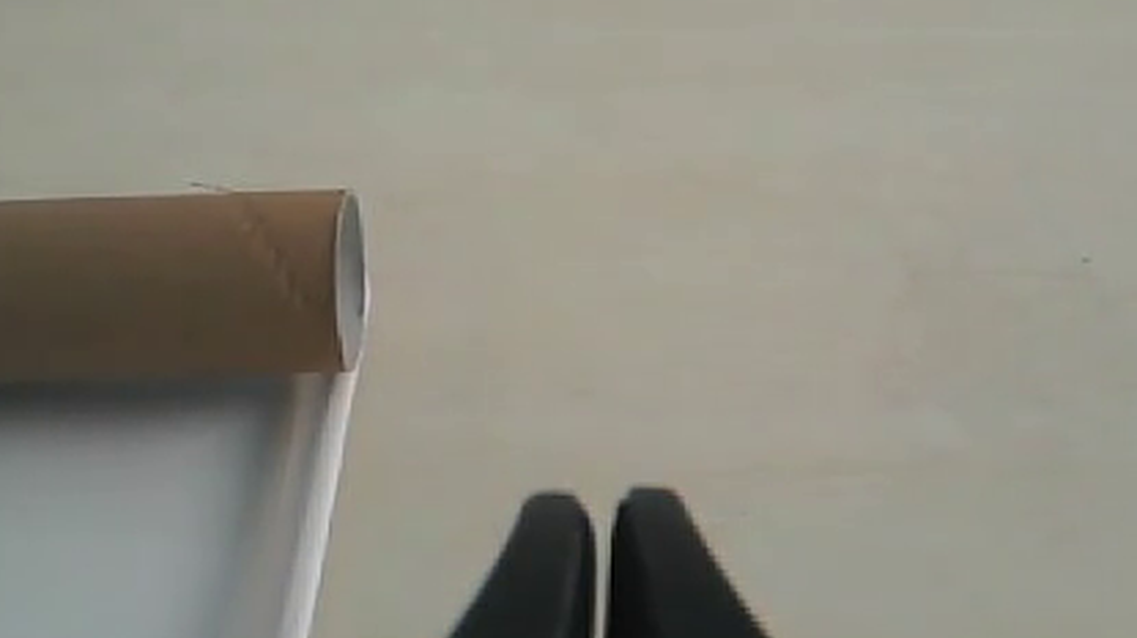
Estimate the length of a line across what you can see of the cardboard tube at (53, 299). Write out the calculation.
Real size ≈ 4.7 cm
Endpoints: (50, 201), (56, 379)
Size in pixels = √((56 - 50)² + (379 - 201)²) = 178 px
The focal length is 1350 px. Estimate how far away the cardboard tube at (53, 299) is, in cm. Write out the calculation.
Depth = focal length × real size / size in pixels = 1350 × 4.7 / 178 = 35.6 cm
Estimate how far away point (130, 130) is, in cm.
50.2
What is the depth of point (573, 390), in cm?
39.1
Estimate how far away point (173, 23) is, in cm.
57.1
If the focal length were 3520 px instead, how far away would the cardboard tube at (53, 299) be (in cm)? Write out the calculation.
Depth = focal length × real size / size in pixels = 3520 × 4.7 / 178 = 92.9 cm
